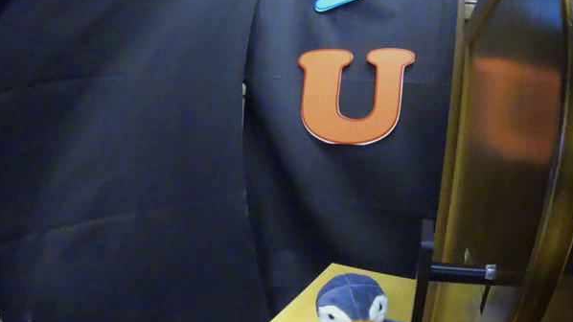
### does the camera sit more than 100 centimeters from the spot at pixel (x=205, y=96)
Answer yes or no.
No.

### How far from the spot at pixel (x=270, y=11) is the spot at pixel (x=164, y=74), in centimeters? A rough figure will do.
Estimated: 37 centimeters.

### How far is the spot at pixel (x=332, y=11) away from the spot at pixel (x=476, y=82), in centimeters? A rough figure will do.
I get 69 centimeters.

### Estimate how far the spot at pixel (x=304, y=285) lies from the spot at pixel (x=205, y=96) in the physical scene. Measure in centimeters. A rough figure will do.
Just about 70 centimeters.

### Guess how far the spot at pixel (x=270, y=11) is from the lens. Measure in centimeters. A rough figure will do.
About 80 centimeters.

